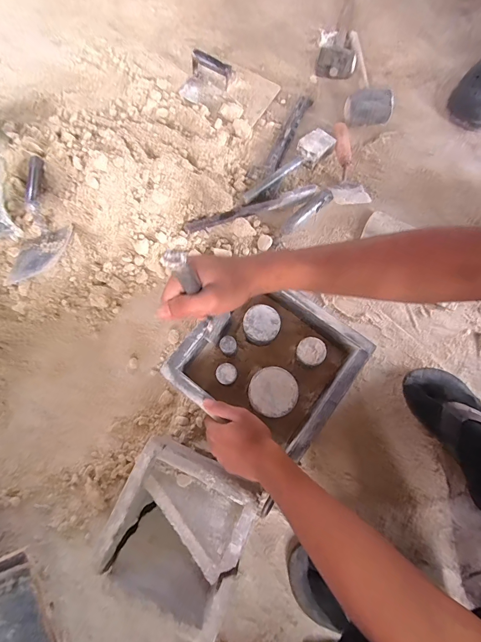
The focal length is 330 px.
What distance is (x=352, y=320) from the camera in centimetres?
65.5

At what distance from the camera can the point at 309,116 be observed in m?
0.825

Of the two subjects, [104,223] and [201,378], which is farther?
[104,223]

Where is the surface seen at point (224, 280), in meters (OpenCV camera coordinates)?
(-0.017, -0.042, 0.342)

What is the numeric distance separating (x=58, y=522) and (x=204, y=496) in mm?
270

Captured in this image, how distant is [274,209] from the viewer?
722mm

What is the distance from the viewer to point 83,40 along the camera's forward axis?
2.679ft

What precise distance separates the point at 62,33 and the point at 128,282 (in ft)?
2.250

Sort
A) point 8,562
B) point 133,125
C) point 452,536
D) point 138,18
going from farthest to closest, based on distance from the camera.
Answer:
point 138,18 > point 133,125 > point 452,536 > point 8,562

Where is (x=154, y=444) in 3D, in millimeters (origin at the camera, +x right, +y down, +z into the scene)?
(-132, 189, 504)

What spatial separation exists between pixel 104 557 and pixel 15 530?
211 millimetres

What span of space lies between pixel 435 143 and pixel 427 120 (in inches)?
2.86

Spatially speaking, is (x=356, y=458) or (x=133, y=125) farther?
(x=133, y=125)

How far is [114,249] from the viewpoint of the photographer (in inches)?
25.87

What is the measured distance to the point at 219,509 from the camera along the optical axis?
503mm

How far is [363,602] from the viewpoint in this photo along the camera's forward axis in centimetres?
24.2

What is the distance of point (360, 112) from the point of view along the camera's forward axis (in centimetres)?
75.8

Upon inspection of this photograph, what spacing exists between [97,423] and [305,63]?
96.3 cm

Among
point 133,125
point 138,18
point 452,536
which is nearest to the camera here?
point 452,536

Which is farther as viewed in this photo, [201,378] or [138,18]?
[138,18]

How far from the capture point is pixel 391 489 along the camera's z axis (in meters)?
0.577

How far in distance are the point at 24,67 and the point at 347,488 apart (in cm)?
117.1

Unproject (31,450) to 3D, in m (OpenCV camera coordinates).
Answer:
(-0.373, 0.231, 0.588)
